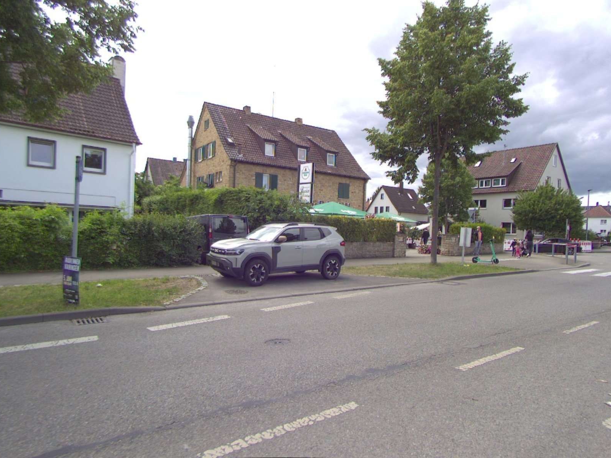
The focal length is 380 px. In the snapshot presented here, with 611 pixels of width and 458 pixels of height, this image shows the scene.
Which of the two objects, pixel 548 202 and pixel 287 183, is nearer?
pixel 287 183

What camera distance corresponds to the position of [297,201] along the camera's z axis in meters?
15.9

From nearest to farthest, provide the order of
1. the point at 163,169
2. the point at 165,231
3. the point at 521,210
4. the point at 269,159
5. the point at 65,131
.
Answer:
the point at 165,231, the point at 65,131, the point at 269,159, the point at 521,210, the point at 163,169

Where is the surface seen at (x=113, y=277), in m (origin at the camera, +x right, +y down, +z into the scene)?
(-5.07, 1.23, 9.63)

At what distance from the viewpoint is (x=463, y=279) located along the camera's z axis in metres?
12.1

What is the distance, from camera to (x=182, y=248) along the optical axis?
1331 centimetres

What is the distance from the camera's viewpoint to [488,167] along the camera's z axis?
53019 mm

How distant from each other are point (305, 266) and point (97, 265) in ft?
21.6

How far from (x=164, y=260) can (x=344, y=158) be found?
28.3m

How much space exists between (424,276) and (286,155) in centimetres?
2317

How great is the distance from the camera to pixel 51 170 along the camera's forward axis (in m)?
19.2

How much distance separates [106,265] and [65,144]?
11.7 meters

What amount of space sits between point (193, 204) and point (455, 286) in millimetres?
14581

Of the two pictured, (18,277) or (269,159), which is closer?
(18,277)

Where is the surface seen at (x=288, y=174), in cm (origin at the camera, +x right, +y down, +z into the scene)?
(-157, -453, 3275)

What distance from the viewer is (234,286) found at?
30.7 ft

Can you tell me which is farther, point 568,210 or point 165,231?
point 568,210

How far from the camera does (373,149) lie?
16.4 metres

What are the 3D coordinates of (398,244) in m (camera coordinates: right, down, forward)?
(5.14, 0.86, 21.16)

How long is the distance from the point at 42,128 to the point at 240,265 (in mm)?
16274

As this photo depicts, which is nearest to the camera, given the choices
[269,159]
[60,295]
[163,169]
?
[60,295]

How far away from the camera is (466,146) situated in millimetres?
15890

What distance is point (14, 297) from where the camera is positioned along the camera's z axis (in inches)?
272
